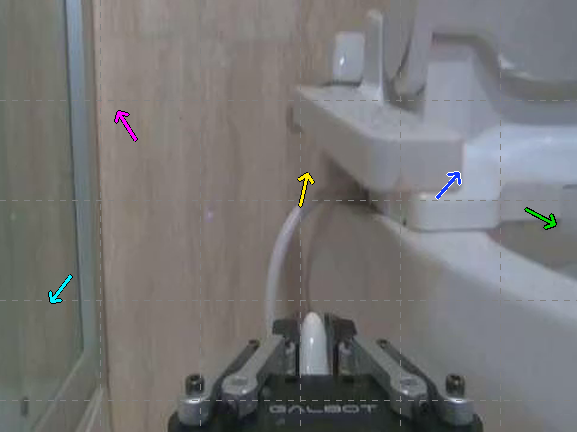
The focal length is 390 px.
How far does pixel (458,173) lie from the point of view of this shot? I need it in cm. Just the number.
23.4
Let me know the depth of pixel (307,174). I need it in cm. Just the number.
71.3
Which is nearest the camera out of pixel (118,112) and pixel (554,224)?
pixel (554,224)
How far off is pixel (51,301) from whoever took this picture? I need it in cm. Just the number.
62.8
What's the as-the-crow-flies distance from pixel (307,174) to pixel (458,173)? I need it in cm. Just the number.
48.5
